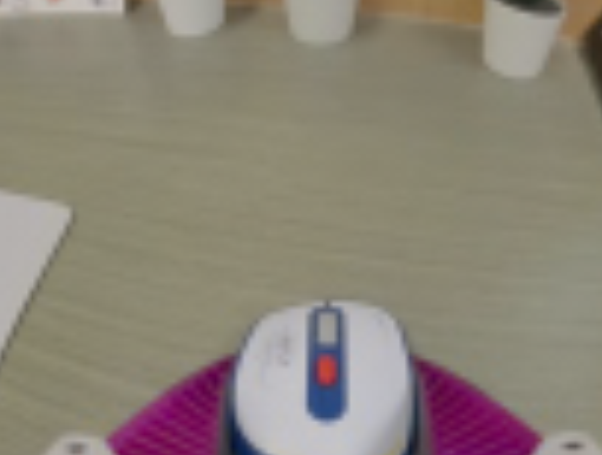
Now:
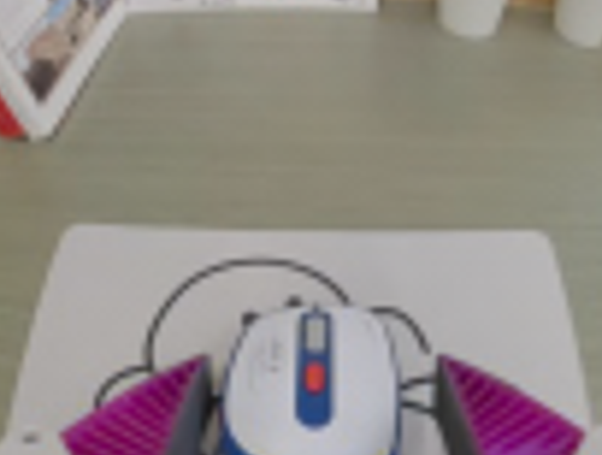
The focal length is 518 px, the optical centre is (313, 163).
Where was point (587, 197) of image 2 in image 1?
[148, 188]
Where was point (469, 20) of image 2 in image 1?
[176, 19]
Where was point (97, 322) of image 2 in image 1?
out of view
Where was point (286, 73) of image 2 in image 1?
[16, 65]
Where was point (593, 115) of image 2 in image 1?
[241, 111]
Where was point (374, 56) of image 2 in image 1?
[85, 52]
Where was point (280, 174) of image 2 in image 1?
out of view
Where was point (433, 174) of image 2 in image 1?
[38, 148]
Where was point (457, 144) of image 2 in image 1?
[75, 127]
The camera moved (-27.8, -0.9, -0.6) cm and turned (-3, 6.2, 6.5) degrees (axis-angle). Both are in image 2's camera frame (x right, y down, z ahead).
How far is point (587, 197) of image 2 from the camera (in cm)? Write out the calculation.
Match in image 1: (148, 188)
Lens distortion: too large to triangulate
Depth by eye ≈ 27.1 cm
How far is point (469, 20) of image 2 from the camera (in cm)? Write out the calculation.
Match in image 1: (176, 19)
Lens distortion: too large to triangulate
Depth by eye ≈ 36.9 cm
